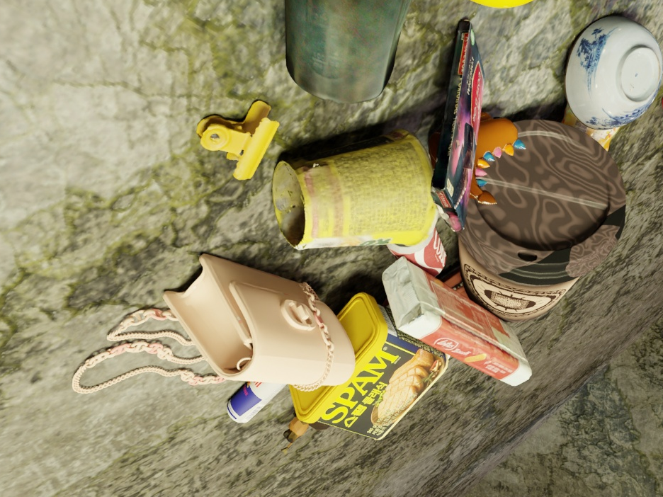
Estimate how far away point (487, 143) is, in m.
0.560
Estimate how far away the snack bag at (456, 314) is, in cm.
70.5
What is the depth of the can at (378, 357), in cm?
68.2
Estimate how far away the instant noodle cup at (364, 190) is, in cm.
52.2
